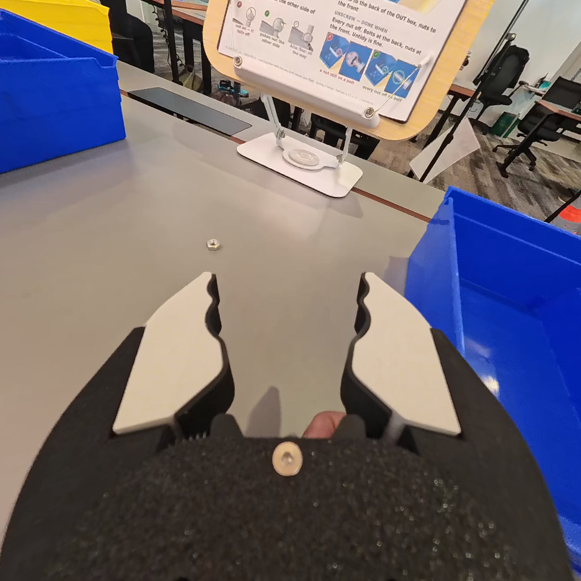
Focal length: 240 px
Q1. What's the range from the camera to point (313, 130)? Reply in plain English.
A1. Point (313, 130) appears at a camera distance of 235.7 cm.

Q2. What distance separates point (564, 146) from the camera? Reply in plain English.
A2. The camera depth at point (564, 146) is 496.2 cm.

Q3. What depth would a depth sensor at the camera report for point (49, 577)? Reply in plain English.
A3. Point (49, 577) lies at roughly 3.6 cm from the camera.

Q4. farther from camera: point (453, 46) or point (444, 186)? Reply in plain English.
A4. Between point (453, 46) and point (444, 186), the one lying at greater depth is point (444, 186).

